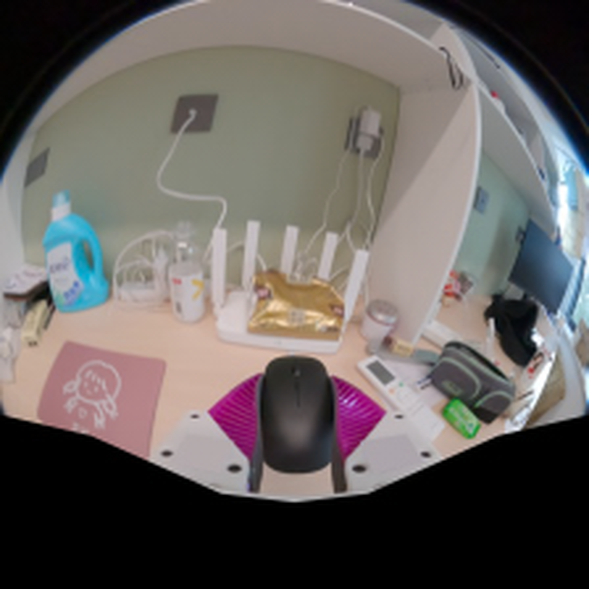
**From the camera's viewpoint, is the surface at x=166, y=403 closer in than the surface at x=264, y=161?**
Yes

**Let me know the depth of the surface at x=390, y=416.**
Approx. 9.5 cm

**Tell me the distance from the camera to the surface at x=414, y=122.**
Approx. 35.1 cm

**Distance of the surface at x=390, y=416 relative to the surface at x=264, y=161?**
Approx. 47.4 cm

**Along the viewing direction, how far away is the surface at x=372, y=343?**
Approx. 42.3 cm

